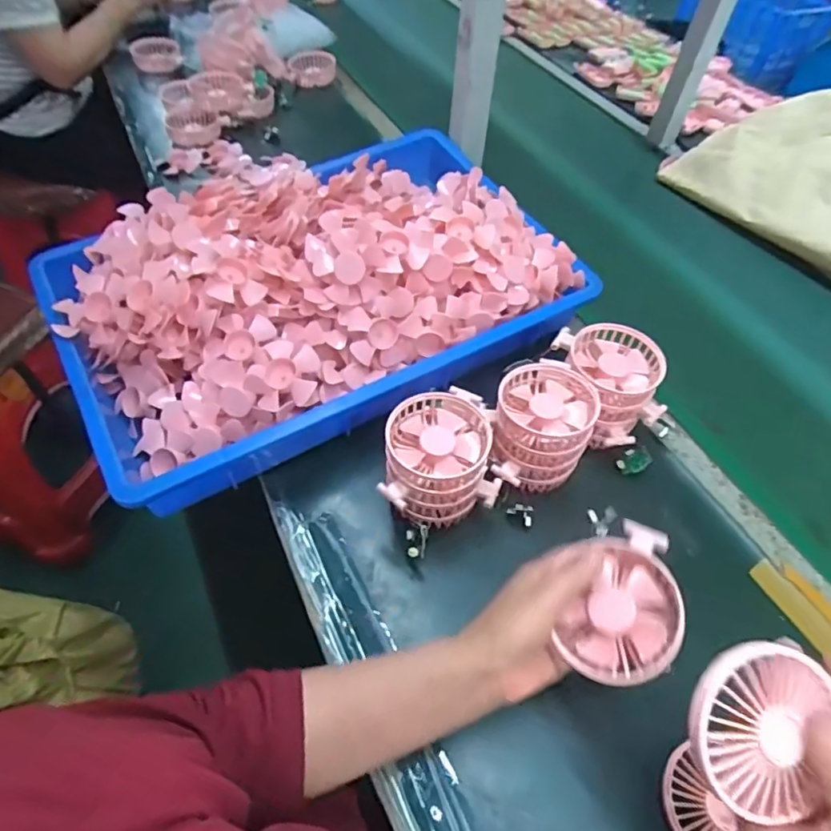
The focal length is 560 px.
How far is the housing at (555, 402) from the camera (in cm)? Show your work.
Edges: (497, 407), (600, 407)
Actual size ≈ 9.6 cm
Size in pixels = 600 − 497 = 103 px
Distance from the camera = focal length × actual size ÷ size in pixels = 560 × 9.6 ÷ 103 = 52.2 cm
